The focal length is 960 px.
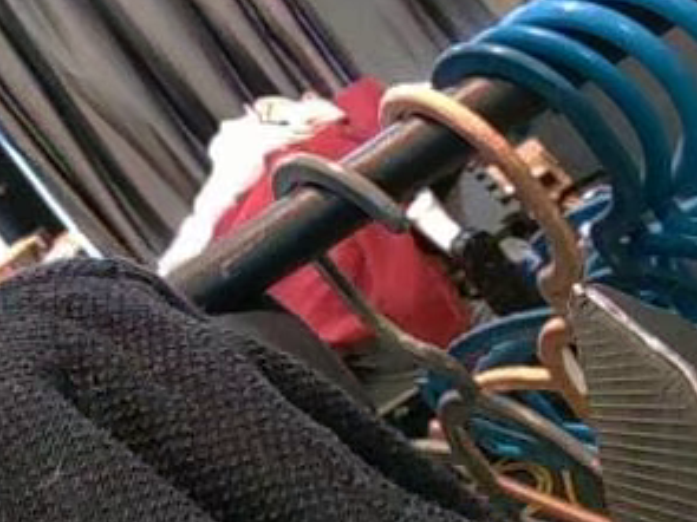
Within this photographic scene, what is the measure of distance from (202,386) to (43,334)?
0.016m

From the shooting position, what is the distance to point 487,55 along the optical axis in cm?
19.0

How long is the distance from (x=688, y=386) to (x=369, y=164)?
0.396ft

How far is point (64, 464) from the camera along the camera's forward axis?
7.8cm

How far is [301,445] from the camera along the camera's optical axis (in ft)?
0.291

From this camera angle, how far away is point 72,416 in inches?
3.22

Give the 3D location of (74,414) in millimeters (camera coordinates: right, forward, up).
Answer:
(-24, 82, -13)

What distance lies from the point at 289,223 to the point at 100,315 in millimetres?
107

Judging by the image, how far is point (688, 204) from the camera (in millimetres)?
191

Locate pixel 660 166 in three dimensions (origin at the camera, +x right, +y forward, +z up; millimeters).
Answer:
(59, 187, 18)

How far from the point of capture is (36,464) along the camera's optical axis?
76mm

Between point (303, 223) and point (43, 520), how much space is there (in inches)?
5.03

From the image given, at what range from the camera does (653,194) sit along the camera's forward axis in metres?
0.190

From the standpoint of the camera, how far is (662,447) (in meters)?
0.087

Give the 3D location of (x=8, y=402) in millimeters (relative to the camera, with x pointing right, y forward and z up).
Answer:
(-29, 79, -12)

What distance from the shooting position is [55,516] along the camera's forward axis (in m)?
0.074
